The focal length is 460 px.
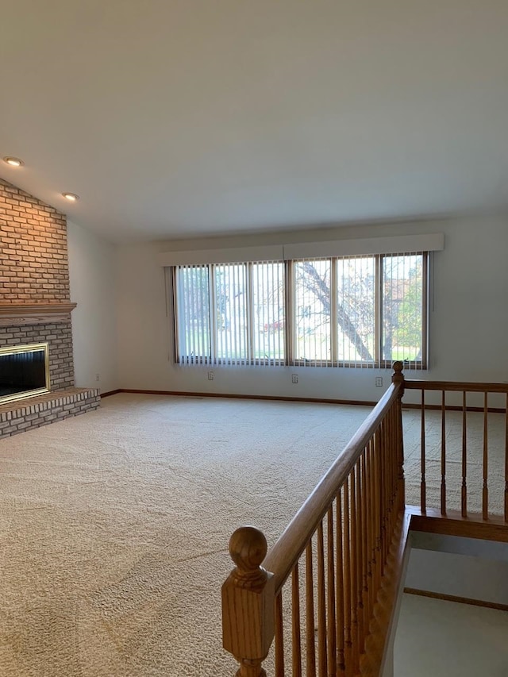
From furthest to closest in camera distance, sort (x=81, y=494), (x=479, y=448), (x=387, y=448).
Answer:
(x=479, y=448)
(x=81, y=494)
(x=387, y=448)

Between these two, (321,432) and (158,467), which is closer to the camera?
(158,467)

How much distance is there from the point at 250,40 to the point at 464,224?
347 cm

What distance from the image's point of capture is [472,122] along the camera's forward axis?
354cm

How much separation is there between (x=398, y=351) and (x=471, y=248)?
56.5 inches

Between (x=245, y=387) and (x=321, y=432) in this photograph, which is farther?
(x=245, y=387)

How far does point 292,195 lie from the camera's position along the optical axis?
5.00 metres

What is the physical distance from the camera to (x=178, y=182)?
16.1 feet

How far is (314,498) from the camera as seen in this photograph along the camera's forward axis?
1249 mm

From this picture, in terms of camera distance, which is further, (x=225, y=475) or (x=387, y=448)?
(x=225, y=475)

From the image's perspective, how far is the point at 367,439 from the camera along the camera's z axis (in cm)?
180

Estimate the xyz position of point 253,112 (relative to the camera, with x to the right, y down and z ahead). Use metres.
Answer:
(0.00, -1.79, 3.62)

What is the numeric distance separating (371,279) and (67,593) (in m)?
4.64

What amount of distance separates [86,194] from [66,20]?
2668 millimetres

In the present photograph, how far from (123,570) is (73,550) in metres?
0.40

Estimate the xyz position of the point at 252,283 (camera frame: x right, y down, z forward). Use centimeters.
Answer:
(-2, -75, 629)

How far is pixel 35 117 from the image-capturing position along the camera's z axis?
12.9ft

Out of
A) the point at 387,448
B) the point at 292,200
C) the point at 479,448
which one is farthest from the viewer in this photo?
the point at 292,200

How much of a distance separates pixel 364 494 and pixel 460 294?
4.18 metres

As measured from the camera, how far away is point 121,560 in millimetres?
2432

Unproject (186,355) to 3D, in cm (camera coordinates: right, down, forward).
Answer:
(-99, 26, 674)

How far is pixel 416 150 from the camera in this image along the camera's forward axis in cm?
398

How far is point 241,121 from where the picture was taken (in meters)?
3.77
